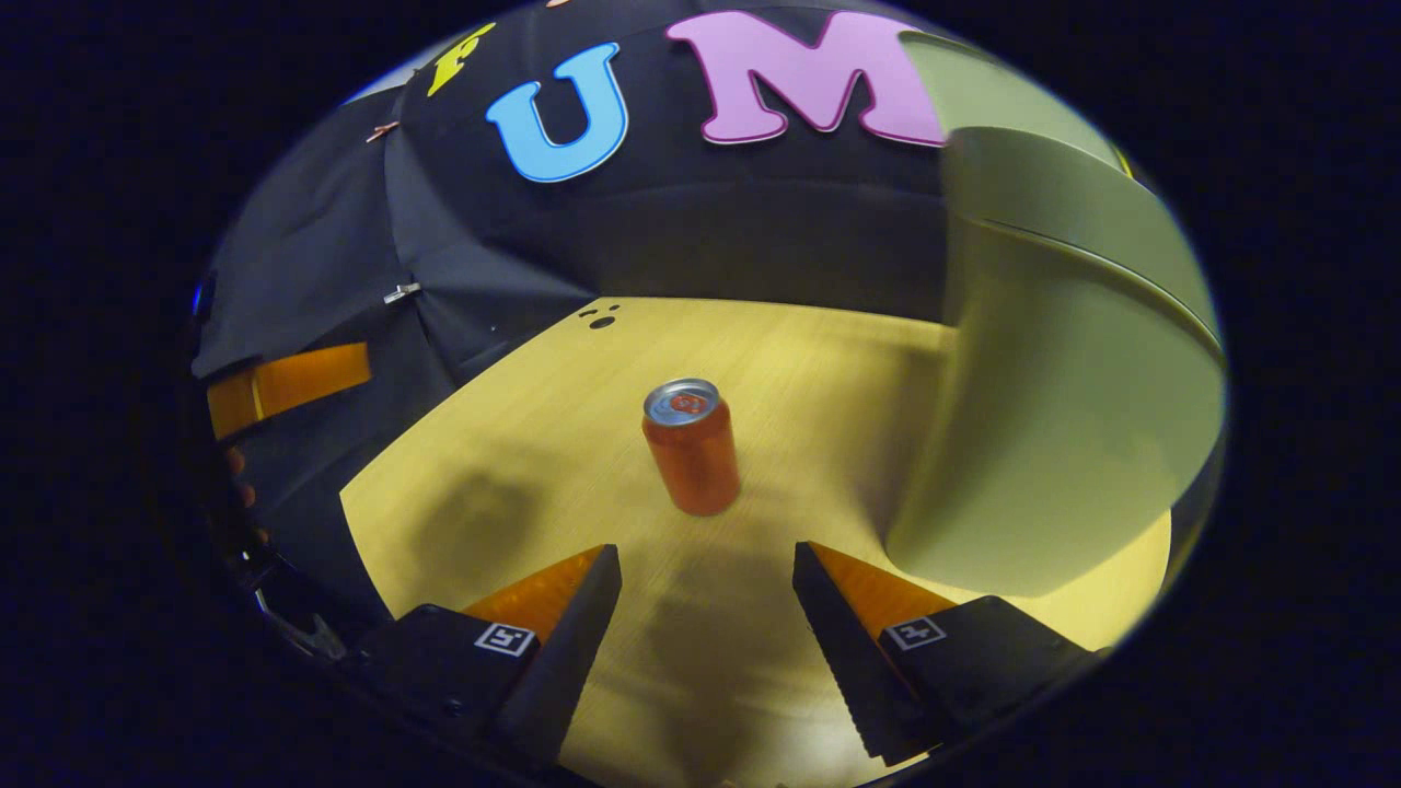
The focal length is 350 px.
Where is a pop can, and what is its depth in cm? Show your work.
Pixel: (691, 445)
Edges: (652, 455), (733, 441)
Span in pixels = √((733 - 652)² + (455 - 441)²) = 82 px
Physical span ≈ 5.7 cm
Depth = focal length · physical span / span in pixels = 350 · 5.7 / 82 = 24.3 cm
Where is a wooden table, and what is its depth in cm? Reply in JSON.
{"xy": [525, 438], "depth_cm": 40.8}
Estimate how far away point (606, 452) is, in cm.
36.5
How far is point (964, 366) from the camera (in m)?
0.111
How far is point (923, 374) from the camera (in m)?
0.372
